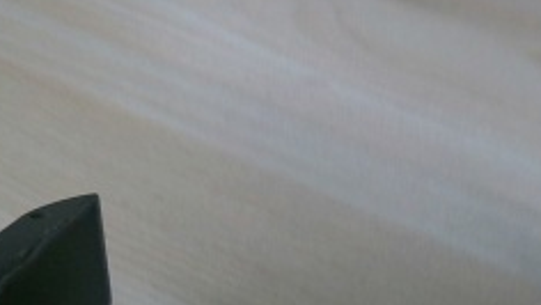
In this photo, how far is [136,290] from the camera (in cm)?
14.2

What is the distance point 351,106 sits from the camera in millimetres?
157

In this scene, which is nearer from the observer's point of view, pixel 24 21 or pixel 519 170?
pixel 519 170

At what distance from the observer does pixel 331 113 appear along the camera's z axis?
157 mm

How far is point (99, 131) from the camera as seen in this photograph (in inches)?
6.54

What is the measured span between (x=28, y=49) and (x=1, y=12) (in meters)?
0.023

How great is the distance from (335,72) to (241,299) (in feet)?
0.255

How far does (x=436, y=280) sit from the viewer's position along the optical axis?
0.430 feet

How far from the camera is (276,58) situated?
169mm

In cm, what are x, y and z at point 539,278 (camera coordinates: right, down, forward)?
(7.3, 3.4, 12.7)

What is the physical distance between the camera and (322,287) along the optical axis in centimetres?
13.5

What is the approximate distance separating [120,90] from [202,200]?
2.01 inches

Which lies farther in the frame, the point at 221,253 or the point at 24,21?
the point at 24,21

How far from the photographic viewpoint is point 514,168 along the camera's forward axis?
0.141 m

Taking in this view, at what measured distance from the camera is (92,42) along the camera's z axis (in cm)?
18.2

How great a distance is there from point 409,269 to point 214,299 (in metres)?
0.055

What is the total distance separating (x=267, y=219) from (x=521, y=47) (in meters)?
0.099

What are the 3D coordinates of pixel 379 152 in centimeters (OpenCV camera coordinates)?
(3.3, 0.0, 14.9)

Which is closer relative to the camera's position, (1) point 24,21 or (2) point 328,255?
(2) point 328,255

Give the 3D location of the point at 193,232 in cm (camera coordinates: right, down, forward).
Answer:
(-2.2, 2.4, 14.7)

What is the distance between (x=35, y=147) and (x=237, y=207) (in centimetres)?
7.1
